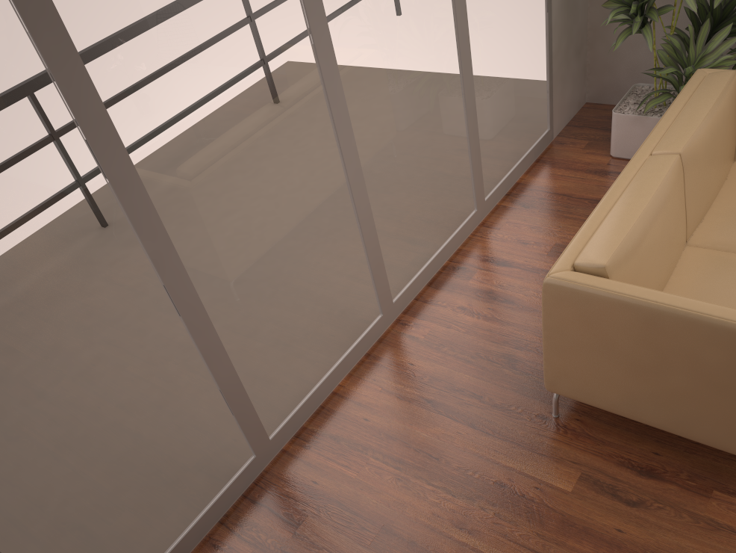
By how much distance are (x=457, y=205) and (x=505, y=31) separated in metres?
0.99

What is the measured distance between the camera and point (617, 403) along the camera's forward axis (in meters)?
2.58

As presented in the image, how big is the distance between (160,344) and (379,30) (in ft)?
5.33

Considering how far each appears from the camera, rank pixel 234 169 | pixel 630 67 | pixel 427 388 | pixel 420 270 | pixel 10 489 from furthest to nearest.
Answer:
pixel 630 67 > pixel 420 270 > pixel 427 388 > pixel 234 169 > pixel 10 489

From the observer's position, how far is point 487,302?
11.7 ft

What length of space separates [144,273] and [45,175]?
46cm

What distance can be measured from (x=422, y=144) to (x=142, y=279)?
171 cm

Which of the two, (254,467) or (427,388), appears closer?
(254,467)

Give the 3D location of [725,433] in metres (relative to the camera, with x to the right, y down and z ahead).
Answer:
(1.30, 0.57, 2.34)

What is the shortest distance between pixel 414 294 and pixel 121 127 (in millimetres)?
2002

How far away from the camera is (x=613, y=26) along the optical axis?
4659 mm

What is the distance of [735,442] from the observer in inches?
92.4

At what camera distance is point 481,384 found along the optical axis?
10.3ft

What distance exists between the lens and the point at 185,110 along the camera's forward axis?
223cm

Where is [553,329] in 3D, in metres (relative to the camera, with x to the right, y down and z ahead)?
(0.72, 0.20, 2.55)

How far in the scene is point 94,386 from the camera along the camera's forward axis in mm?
2162

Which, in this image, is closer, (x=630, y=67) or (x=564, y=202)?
(x=564, y=202)

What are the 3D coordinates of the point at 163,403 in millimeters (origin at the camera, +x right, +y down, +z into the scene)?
(-762, 472, 2413)

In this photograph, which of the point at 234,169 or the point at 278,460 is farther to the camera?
the point at 278,460

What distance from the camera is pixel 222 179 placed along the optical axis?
2.42 m

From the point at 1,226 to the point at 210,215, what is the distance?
0.73 m

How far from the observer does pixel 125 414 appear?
2283 mm

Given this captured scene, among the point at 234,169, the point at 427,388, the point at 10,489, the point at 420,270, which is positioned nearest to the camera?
the point at 10,489
